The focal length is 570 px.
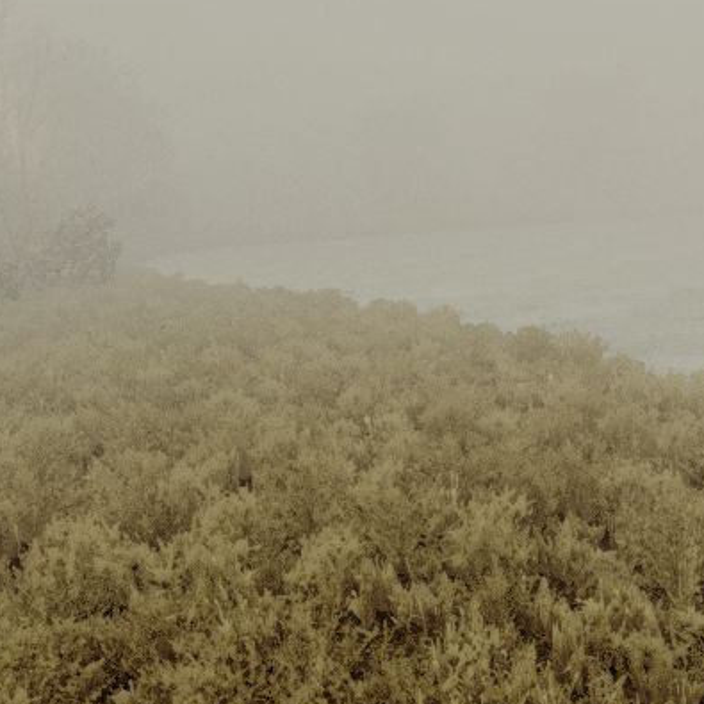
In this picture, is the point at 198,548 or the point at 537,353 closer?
the point at 198,548

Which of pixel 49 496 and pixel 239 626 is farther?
pixel 49 496

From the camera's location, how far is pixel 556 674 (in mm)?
3420

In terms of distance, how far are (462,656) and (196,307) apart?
47.9ft

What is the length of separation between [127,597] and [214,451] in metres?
1.73

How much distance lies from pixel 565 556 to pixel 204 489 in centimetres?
314

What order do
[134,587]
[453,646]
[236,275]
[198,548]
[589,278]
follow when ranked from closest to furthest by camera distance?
[453,646]
[198,548]
[134,587]
[589,278]
[236,275]

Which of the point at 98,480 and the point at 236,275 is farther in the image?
the point at 236,275

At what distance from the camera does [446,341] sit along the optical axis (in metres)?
9.81

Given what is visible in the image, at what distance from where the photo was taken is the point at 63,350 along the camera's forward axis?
12087 millimetres

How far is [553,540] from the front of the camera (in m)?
4.71

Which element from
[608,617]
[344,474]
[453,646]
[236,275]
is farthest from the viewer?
[236,275]

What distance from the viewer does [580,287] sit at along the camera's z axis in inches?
685

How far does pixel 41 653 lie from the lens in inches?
146

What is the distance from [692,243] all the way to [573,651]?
31.6 metres

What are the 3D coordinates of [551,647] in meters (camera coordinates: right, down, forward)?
(1.29, 1.89, 3.72)

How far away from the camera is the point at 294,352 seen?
35.8ft

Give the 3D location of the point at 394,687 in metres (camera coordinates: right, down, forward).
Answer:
(0.23, 1.75, 3.11)

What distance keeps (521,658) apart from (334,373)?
629 centimetres

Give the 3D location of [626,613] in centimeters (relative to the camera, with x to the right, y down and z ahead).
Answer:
(174, 164, 360)

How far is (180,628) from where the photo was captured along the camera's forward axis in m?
3.66
